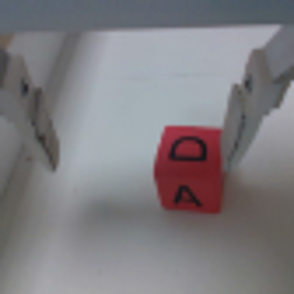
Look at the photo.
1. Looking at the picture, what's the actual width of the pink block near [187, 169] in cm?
Around 3.1 centimetres.
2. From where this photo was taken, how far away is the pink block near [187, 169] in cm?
Around 18.0 centimetres.
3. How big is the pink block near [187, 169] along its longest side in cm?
Around 4.3 centimetres.
